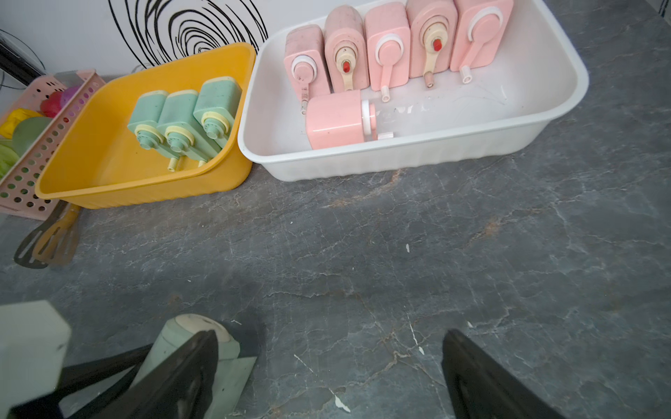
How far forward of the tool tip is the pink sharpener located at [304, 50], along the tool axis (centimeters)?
It's 30.9 cm.
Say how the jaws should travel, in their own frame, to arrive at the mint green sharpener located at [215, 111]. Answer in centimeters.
It's 15.6 cm to the left, 5.6 cm up and 27.6 cm forward in the gripper's frame.
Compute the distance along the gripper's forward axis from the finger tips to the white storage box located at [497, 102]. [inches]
The white storage box located at [497, 102]: 10.3 in.
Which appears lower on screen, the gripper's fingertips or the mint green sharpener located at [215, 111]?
In the picture, the gripper's fingertips appear lower than the mint green sharpener located at [215, 111].
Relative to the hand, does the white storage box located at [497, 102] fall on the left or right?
Should be right.
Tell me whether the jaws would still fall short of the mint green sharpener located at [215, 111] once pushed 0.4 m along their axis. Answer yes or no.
no
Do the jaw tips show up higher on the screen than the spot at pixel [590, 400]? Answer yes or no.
Yes.
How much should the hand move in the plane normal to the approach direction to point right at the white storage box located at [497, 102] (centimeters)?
The sideways and vertical offset from the gripper's axis to the white storage box located at [497, 102] is 21.2 cm to the right and 6.8 cm up.
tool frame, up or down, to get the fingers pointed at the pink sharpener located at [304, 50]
In the tool frame, pointing straight at the pink sharpener located at [304, 50] requires the gripper to move up.
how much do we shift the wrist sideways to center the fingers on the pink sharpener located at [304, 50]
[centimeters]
3.6 cm to the left or so.
